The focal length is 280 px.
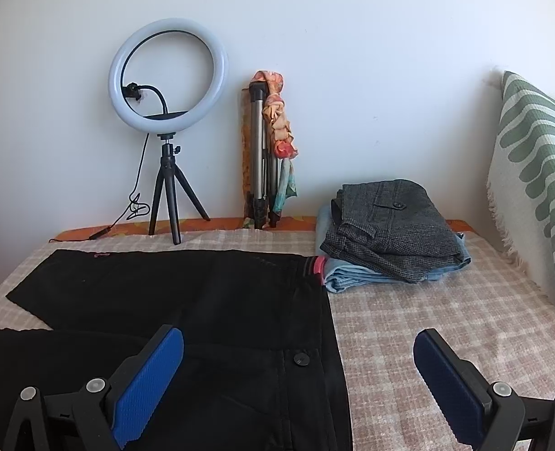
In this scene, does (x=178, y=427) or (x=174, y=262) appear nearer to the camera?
(x=178, y=427)

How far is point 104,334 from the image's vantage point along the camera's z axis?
292 millimetres

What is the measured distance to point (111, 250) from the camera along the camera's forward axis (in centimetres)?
53.5

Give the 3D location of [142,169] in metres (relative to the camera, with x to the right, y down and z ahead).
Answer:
(-0.327, -0.139, 0.626)

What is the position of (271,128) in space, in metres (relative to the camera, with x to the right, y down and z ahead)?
(-0.014, -0.184, 0.515)

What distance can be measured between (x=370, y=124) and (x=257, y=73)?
10.14 inches

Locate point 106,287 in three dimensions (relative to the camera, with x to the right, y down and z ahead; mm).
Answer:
(-294, 99, 413)

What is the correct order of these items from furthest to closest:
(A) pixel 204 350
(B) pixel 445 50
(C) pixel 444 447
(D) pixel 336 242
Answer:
(B) pixel 445 50, (D) pixel 336 242, (A) pixel 204 350, (C) pixel 444 447

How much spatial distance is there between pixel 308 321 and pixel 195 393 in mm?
164

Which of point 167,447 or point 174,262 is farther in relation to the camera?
point 174,262

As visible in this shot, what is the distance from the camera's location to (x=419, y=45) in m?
0.468

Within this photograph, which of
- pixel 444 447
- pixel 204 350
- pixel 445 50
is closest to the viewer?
pixel 444 447

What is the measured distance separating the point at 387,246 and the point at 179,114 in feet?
1.500

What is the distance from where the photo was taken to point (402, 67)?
0.497 metres

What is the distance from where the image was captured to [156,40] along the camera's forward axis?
47.4 cm

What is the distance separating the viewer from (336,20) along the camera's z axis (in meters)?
0.463

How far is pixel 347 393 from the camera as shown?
0.248 meters

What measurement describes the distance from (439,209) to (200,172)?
58.4 cm

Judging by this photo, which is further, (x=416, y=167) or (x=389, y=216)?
(x=416, y=167)

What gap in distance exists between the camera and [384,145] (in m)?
0.577

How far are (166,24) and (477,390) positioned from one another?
25.52 inches

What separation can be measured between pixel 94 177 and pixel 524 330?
971mm

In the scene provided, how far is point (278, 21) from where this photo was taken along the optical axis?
0.471m
